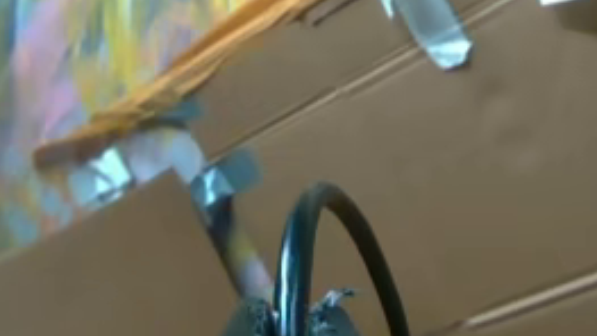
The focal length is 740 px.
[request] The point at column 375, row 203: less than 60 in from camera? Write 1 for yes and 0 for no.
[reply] 1
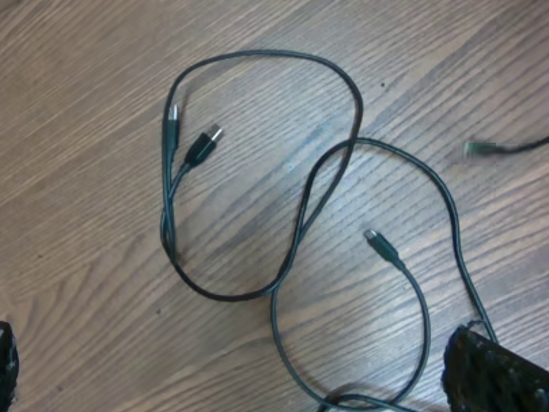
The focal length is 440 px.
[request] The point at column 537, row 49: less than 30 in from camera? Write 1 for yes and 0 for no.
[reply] 1
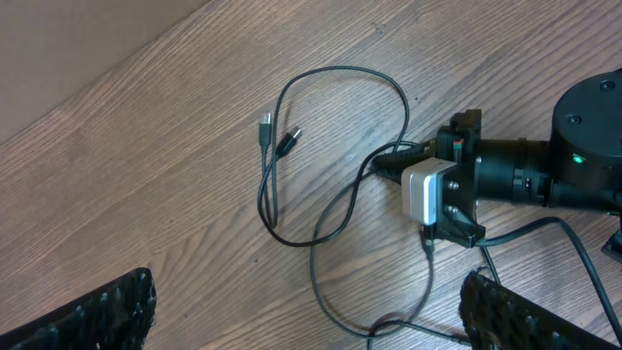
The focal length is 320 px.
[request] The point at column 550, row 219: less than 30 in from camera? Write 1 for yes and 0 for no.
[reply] 1
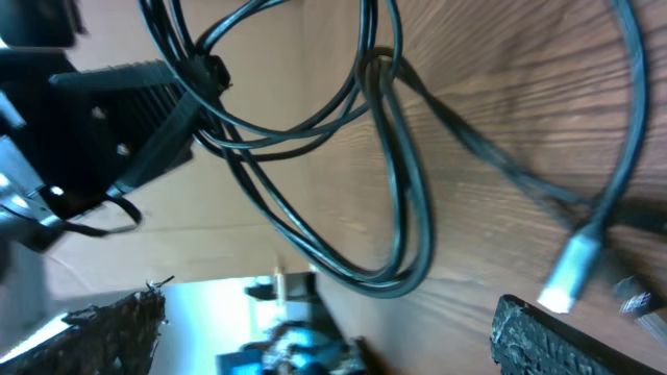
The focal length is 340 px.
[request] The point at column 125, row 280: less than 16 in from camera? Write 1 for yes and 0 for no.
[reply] 0
